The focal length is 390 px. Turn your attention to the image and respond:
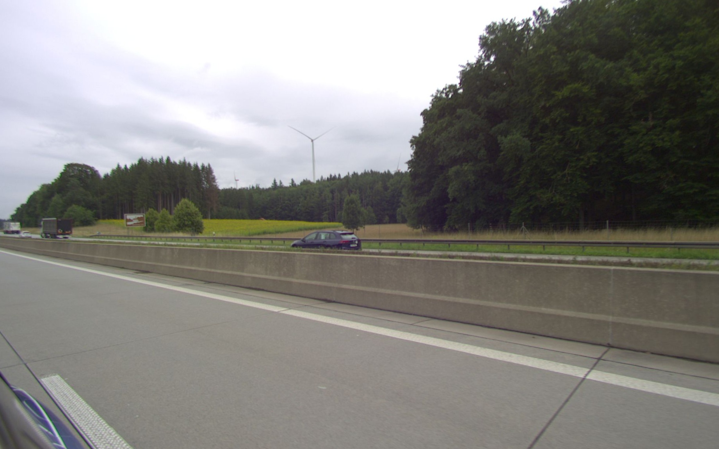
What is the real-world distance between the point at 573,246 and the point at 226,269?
60.3 feet

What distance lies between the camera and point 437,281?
6.68m

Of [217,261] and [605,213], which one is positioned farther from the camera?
[605,213]

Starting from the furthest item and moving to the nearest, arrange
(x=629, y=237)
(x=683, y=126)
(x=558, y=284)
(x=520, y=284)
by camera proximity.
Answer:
(x=683, y=126) → (x=629, y=237) → (x=520, y=284) → (x=558, y=284)

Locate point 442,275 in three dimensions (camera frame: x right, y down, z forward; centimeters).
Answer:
(141, 84, 662)

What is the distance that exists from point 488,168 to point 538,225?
1024cm

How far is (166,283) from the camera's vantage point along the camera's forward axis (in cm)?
1169

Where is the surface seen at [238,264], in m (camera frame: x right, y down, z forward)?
(-3.36, 1.07, 10.78)

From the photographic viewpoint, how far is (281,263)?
374 inches

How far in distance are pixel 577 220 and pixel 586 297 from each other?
4967 centimetres

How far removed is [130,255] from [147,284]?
240 inches

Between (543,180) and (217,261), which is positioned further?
(543,180)

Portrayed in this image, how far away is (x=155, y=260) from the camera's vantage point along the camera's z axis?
47.8ft

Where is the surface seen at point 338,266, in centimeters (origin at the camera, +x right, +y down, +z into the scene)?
(-45, 87, 824)

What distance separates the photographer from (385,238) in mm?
17827

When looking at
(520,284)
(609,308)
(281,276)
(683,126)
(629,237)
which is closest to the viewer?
(609,308)

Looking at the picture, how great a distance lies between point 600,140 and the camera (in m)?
37.5

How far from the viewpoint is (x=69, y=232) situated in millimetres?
76411

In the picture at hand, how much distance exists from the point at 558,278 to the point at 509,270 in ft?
2.28

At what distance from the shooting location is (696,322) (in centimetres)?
443

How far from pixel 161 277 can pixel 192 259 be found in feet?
5.92

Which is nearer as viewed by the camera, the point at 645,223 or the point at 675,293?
the point at 675,293

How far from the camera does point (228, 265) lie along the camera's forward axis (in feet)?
36.5
